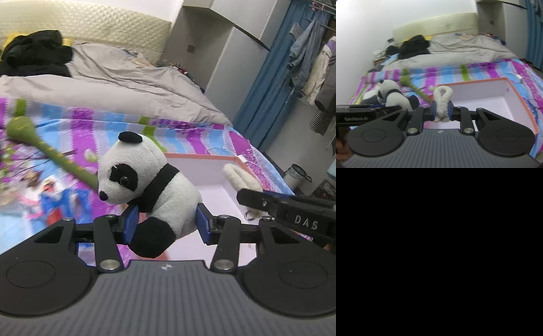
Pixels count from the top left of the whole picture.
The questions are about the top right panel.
estimated depth of the panda at column 393, row 95 = 173 millimetres
point-to-point distance the spot at column 386, row 15–the panda at column 393, row 95 = 2275 millimetres
depth at the box at column 517, row 98 = 280 millimetres
camera range to the spot at column 445, row 85 = 431 millimetres
sensor-to-spot at column 479, row 31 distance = 1727 millimetres
the spot at column 490, row 89 observed depth = 416 millimetres
